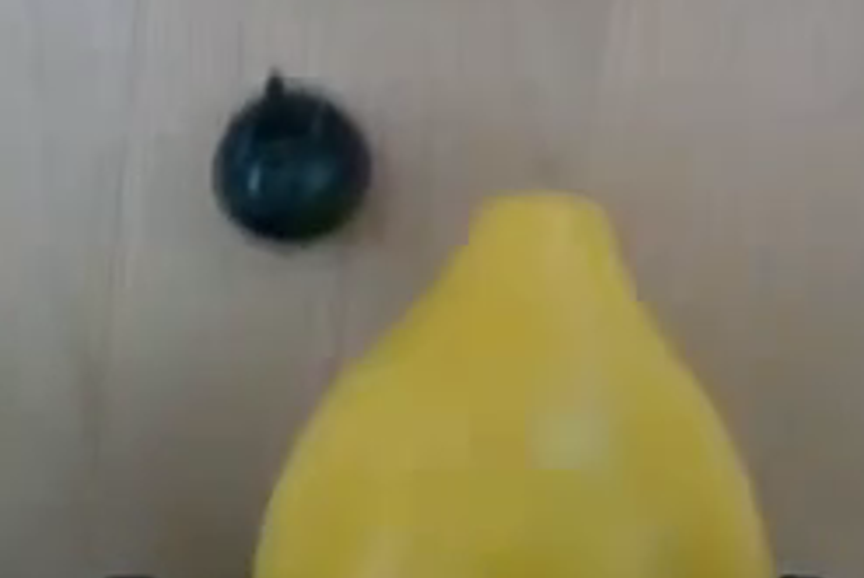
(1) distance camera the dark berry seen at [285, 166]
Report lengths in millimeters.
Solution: Around 109 millimeters.
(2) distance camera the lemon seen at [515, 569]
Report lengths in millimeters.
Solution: Around 90 millimeters.
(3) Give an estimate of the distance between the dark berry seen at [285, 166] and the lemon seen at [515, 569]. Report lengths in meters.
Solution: Around 0.045 meters.
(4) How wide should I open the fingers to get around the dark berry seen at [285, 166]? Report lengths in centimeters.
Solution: Around 1.5 centimeters.
